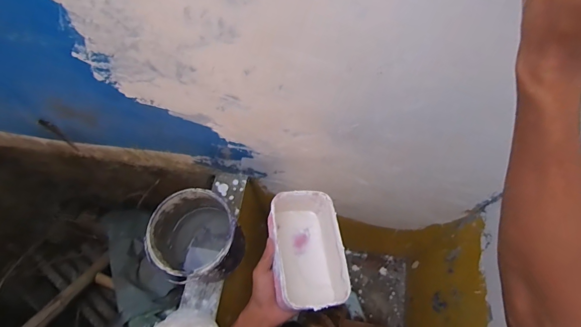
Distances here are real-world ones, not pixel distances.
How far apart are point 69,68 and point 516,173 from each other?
73.2 cm

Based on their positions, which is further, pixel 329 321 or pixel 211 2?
pixel 329 321

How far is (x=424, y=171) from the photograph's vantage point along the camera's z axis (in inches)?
29.89

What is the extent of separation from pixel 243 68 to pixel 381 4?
0.246 meters

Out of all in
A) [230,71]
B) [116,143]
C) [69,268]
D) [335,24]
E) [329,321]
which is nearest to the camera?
[335,24]

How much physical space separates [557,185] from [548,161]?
2.1 cm

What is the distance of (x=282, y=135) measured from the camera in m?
0.734

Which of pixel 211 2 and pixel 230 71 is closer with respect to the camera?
pixel 211 2

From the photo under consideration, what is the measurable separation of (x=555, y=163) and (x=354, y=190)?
67.6cm

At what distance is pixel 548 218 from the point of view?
0.285 metres

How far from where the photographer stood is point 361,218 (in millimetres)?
1147

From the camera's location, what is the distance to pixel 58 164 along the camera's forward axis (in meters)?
1.385

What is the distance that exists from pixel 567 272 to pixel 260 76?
463mm

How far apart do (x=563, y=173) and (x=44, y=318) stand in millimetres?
1310

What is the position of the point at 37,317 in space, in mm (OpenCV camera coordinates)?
(-757, 460, 1041)

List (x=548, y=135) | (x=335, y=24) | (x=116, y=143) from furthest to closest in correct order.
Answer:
(x=116, y=143)
(x=335, y=24)
(x=548, y=135)

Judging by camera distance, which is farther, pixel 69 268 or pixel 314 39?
pixel 69 268

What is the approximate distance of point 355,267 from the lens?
5.147ft

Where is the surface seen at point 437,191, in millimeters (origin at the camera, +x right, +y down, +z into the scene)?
(354, 67, 839)

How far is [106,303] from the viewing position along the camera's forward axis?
1359 mm

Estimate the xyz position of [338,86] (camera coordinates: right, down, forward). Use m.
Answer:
(0.077, -0.123, 0.557)

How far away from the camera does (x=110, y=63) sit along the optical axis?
0.607 m

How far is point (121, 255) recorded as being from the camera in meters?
1.142
